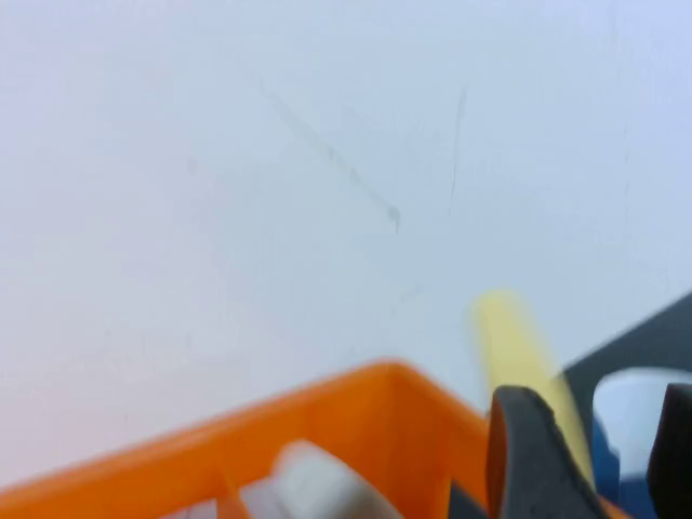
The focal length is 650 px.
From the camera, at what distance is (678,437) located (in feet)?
0.35

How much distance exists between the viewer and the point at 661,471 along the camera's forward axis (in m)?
0.11

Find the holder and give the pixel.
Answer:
(357, 416)

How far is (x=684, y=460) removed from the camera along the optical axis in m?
0.10

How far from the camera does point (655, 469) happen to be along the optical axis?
11.5cm

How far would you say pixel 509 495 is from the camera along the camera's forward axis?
0.248 ft

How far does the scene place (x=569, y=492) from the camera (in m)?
0.08
